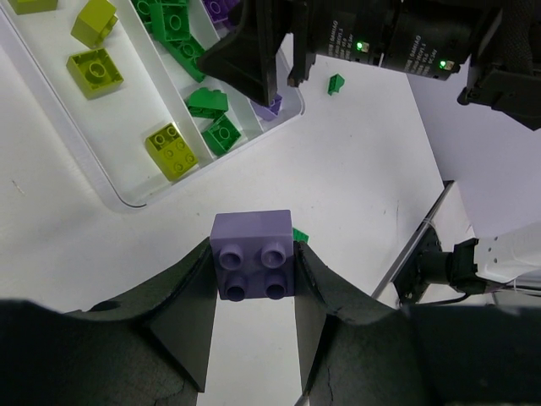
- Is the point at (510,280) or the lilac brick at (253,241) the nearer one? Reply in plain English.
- The lilac brick at (253,241) is nearer.
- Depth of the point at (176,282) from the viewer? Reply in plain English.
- It's roughly 0.092 m from the lens.
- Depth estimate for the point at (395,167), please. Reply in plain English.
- Roughly 0.651 m from the viewpoint.
